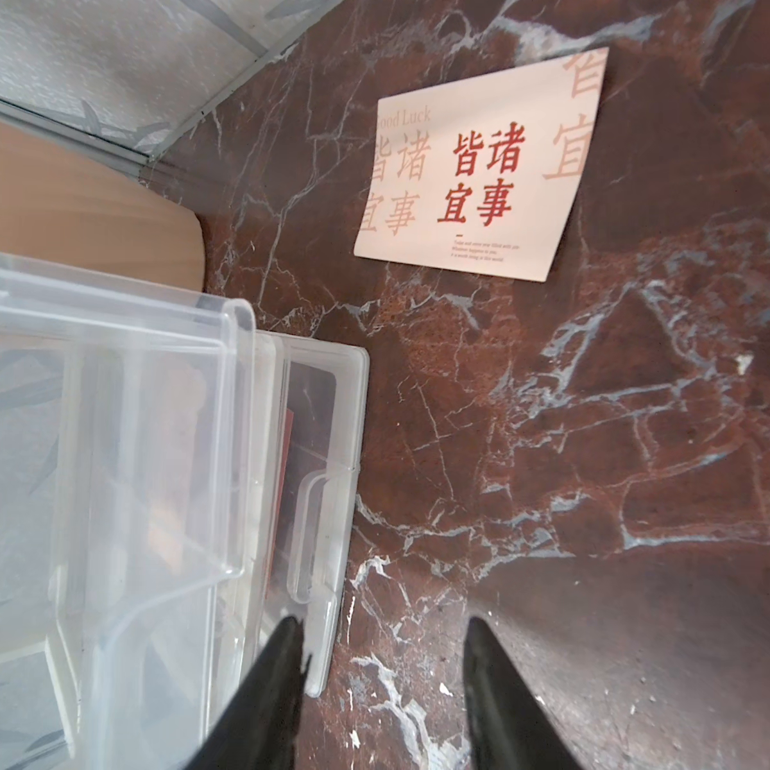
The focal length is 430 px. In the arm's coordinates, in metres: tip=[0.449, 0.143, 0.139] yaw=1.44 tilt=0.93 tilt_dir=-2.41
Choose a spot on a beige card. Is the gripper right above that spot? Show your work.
Beige card: at (479, 142)
Spot straight below the gripper: (599, 535)
Error right in the picture ≈ -0.052 m
Error up in the picture ≈ 0.185 m
Picture right, in the arm's axes = (cos(yaw), sin(yaw)) = (cos(1.44), sin(1.44)) = (0.130, 0.991)
Picture up, in the arm's axes = (-sin(yaw), cos(yaw)) = (-0.991, 0.130)
Move = error right * picture right + error up * picture up = -0.052 * (0.130, 0.991) + 0.185 * (-0.991, 0.130) = (-0.190, -0.027) m
Goal = tip + move = (0.449, 0.143) + (-0.190, -0.027) = (0.259, 0.116) m
Length of the move = sqrt((-0.190)^2 + (-0.027)^2) = 0.192 m
Lined up (within 0.02 m)? 0.192 >= 0.02, so no
